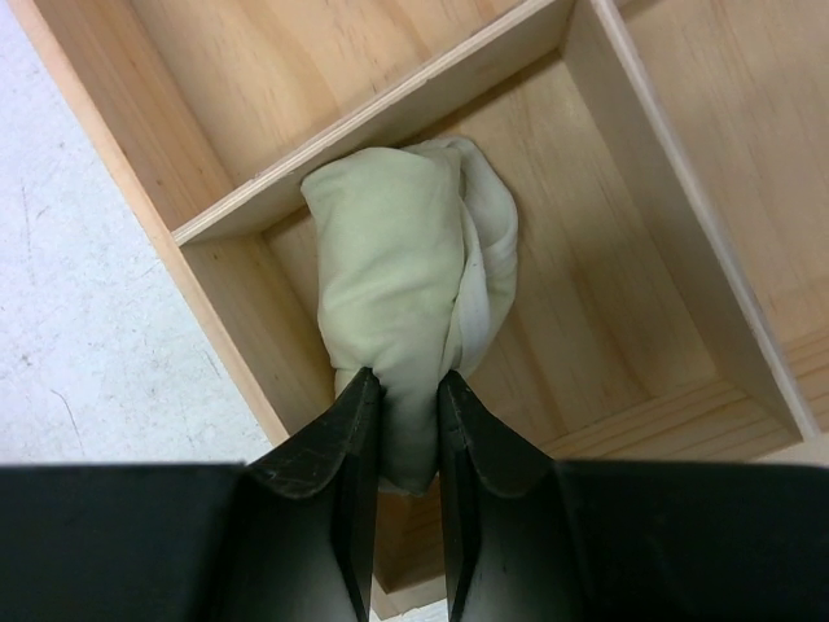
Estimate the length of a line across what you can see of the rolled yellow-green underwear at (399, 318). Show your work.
Real span ≈ 5.4 cm
Edges: (321, 329), (512, 304)
Span in pixels = √((512 - 321)² + (329 - 304)²) = 193 px
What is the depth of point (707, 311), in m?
0.129
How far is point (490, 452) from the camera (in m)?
0.084
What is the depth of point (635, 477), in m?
0.033
